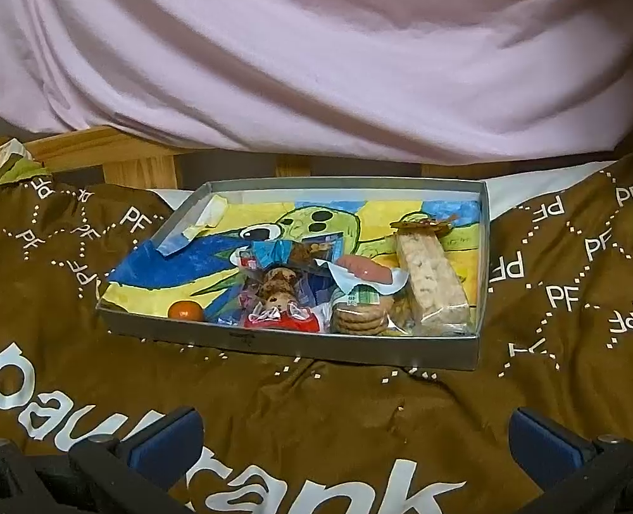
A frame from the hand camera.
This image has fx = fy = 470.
Q1. How far away does the point at x=321, y=314 sit from the point where this was shot in cm? Don't use digits.
A1. Thirty-seven centimetres.

Q2. How far away does the point at x=537, y=361 sit from the point where this was shot in cm? Don't use digits.
A2. Thirty centimetres.

Q3. How far away does the point at x=300, y=218 sit from the point where this was shot in cm? Don't use digits.
A3. Fifty-five centimetres.

Q4. How far away does the point at x=432, y=307 sit from the point where this was shot in cm? Don't use digits.
A4. Thirty-two centimetres.

Q5. How far away does the point at x=90, y=12 sit from the point where this was shot in cm? Don't use digits.
A5. Fifty-four centimetres.

